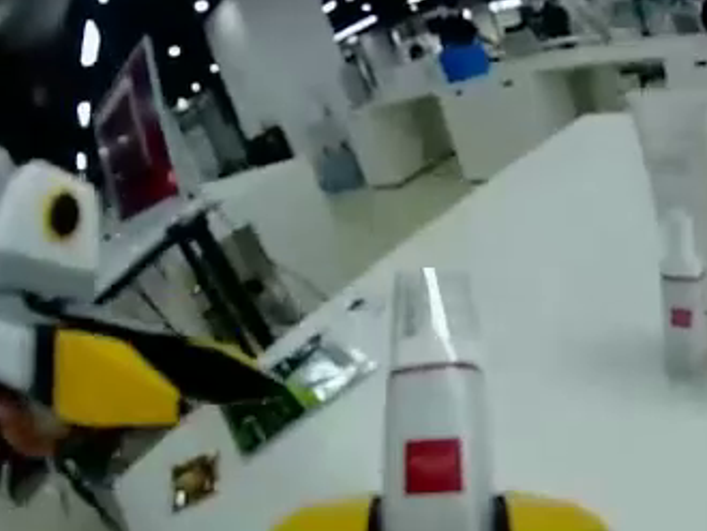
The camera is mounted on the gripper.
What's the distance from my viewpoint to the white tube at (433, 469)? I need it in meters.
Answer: 0.10 m
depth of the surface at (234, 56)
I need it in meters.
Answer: 4.37 m
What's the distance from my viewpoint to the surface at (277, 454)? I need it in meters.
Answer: 0.37 m
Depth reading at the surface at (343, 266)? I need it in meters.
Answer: 2.25 m
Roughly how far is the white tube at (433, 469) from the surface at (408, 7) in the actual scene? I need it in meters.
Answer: 5.90 m
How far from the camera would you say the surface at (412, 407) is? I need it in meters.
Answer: 0.11 m
